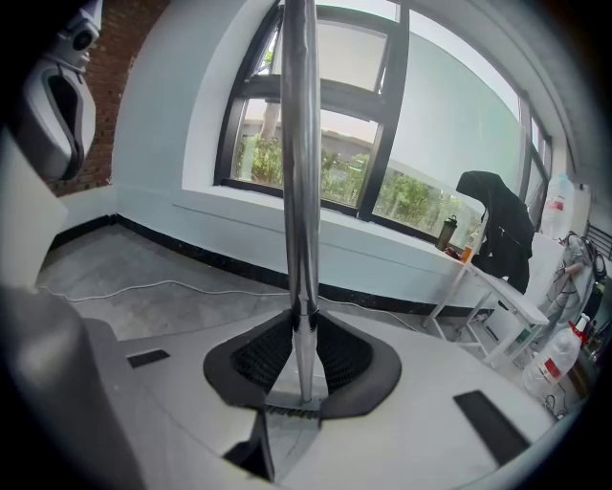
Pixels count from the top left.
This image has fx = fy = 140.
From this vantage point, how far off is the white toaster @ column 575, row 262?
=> Not found.
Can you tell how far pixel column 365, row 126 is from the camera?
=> 69.3 centimetres.
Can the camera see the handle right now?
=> Yes.
